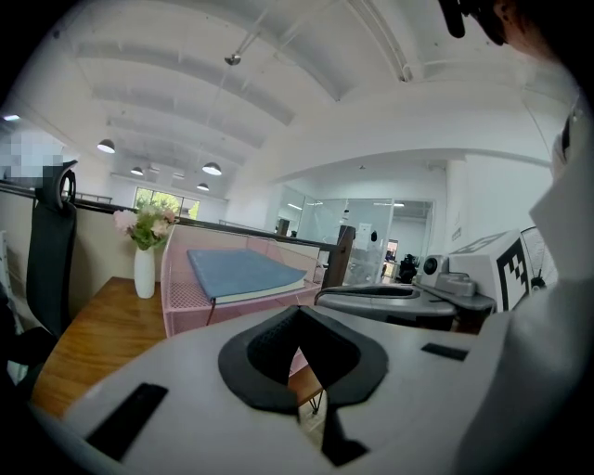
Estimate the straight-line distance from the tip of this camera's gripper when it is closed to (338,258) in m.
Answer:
1.550

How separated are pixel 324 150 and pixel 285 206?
226.7 cm

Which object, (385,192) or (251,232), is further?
(385,192)

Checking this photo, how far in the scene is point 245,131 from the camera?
306.9 cm

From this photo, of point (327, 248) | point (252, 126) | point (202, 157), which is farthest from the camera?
point (202, 157)

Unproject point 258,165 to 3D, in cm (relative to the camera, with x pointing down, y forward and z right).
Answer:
(-199.9, 358.5, -110.0)

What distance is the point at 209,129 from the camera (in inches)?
109.56

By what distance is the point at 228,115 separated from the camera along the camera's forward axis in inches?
97.10

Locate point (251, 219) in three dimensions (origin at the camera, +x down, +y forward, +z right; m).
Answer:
(-0.503, 3.879, -1.342)

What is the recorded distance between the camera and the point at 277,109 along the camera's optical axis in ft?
7.850

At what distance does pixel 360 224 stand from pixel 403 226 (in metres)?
1.860

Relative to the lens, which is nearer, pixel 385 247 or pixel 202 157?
pixel 385 247

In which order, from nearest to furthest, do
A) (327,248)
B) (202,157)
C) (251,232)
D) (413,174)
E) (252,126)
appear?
(251,232) → (327,248) → (413,174) → (252,126) → (202,157)

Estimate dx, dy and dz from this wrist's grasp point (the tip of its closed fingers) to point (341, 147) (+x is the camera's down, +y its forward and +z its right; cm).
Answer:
(-129.2, 159.6, 59.2)

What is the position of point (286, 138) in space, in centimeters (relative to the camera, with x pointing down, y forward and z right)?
(-220.3, 274.7, -25.8)

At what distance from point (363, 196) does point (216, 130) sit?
4221 millimetres

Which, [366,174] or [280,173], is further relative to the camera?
[366,174]

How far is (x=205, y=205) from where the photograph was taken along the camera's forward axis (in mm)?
5042

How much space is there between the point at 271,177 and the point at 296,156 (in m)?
0.814

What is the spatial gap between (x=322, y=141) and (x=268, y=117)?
1.751 meters

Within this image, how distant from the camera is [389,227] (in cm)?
283.8

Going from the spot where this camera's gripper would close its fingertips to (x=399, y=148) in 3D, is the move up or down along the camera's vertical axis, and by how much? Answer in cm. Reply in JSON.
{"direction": "up", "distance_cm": 99.4}

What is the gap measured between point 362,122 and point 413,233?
147.04 inches

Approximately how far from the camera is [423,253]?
3.171 meters

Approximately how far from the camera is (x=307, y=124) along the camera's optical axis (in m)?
2.278

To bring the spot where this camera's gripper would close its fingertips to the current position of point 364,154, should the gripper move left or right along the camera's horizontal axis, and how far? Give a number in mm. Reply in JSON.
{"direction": "right", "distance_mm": 796}

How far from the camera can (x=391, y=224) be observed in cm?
283.7
